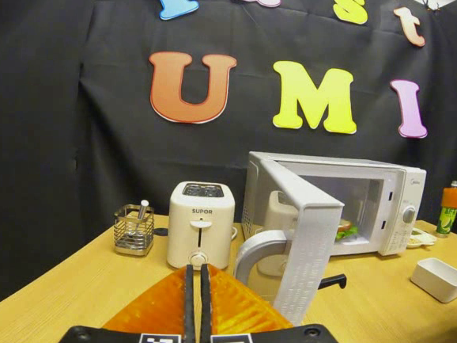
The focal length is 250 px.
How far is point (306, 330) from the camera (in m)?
0.063
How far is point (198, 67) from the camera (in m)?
0.817
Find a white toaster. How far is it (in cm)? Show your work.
Position in the image: (202, 203)
Edges: (168, 223), (233, 227)
Apparent size = sqrt((233 - 168)**2 + (227 - 223)**2) = 65 px
Physical size ~ 10.4 cm
Depth = focal length * physical size / apparent size = 250 * 10.4 / 65 = 40.0 cm
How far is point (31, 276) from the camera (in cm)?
59.0
